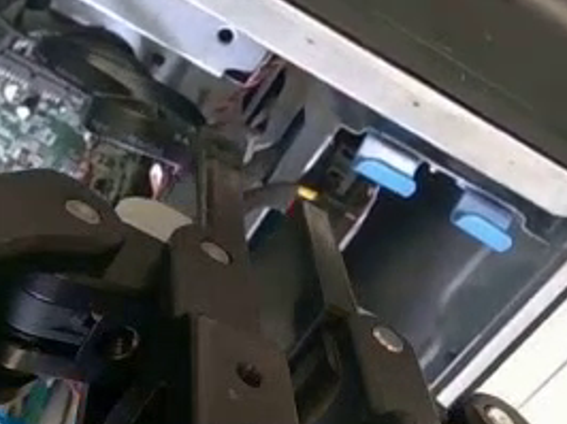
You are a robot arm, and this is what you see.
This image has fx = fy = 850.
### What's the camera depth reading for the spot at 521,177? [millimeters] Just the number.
206

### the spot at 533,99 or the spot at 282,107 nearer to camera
spot at 533,99

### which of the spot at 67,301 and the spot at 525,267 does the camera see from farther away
spot at 525,267

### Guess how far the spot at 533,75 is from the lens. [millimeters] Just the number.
193

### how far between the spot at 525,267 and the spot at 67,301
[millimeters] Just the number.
159

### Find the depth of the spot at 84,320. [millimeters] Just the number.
114

